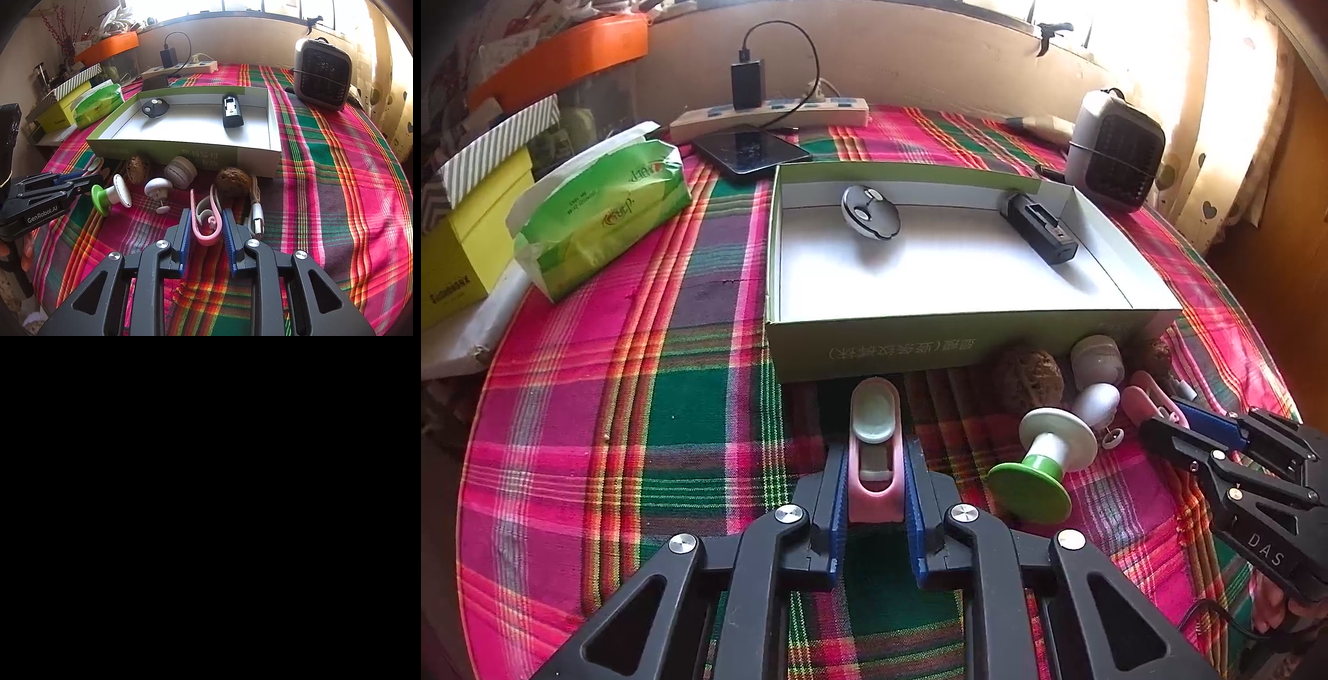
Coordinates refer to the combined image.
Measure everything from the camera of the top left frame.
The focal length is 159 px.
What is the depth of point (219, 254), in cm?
10.9
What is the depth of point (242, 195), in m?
0.128
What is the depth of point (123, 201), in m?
0.125
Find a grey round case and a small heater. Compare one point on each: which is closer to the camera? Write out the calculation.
Grey round case: pixel (180, 172), depth ≈ 13.5 cm
Small heater: pixel (322, 75), depth ≈ 18.2 cm
Depths: 13.5 < 18.2
Closer: grey round case
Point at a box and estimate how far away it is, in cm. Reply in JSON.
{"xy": [196, 152], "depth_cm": 14.5}
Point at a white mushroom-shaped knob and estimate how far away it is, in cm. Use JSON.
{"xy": [158, 189], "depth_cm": 13.0}
